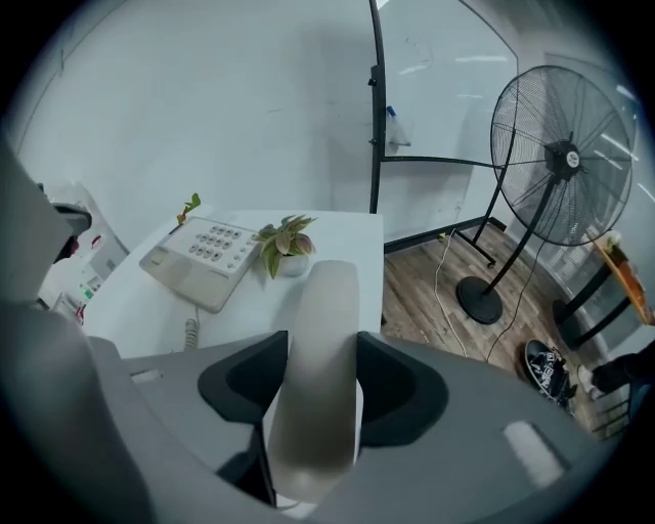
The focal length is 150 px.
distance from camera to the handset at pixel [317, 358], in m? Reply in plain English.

Relative to the camera, the handset at pixel [317, 358] sits at a depth of 0.087 metres.

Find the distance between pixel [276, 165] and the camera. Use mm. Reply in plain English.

In this image, the depth of pixel [276, 165] is roughly 654 millimetres.

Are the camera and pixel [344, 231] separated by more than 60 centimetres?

no

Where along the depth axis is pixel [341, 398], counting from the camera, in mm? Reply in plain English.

Relative to the camera, pixel [341, 398] sits at a depth of 75 millimetres.

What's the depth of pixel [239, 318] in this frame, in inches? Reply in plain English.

The distance between the lens and pixel [239, 318] is 6.9 inches.

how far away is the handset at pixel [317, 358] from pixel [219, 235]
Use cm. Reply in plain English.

As the crow flies, pixel [219, 235] to the handset at pixel [317, 358] is 27.1 centimetres.

